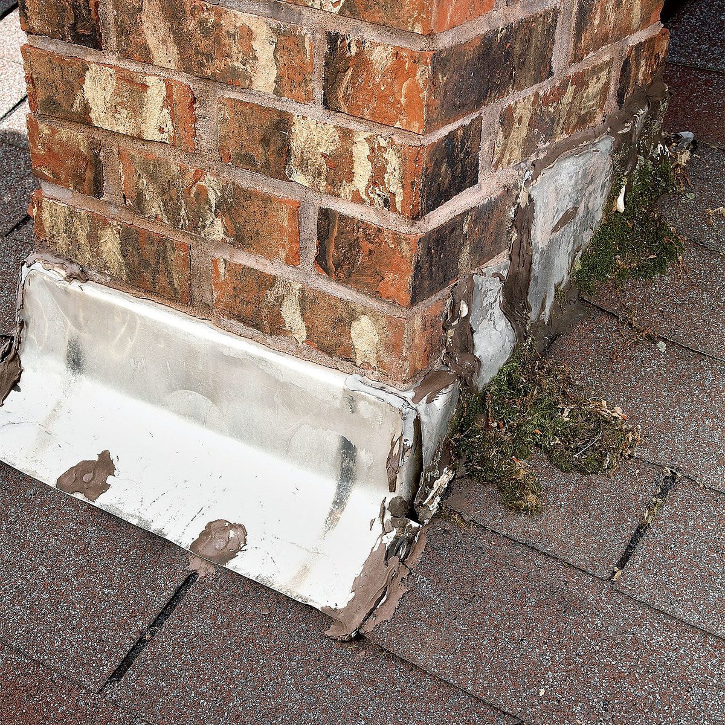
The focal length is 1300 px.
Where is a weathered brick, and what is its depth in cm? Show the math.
Pixel: (349, 157)
Edge pixels: (219, 133), (475, 181)
Size in the image = sqrt((475 - 219)^2 + (181 - 133)^2) = 260 px
Actual size ≈ 23.8 cm
Distance from the camera = focal length * actual size / size in the image = 1300 * 23.8 / 260 = 119.0 cm
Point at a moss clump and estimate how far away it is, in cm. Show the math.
Pixel: (536, 425)
Edge pixels: (452, 432), (635, 428)
Size in the image = sqrt((635 - 452)^2 + (432 - 428)^2) = 183 px
Actual size ≈ 18.7 cm
Distance from the camera = focal length * actual size / size in the image = 1300 * 18.7 / 183 = 132.8 cm
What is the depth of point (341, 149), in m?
1.171
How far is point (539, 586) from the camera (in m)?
1.223
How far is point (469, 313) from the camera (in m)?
1.300
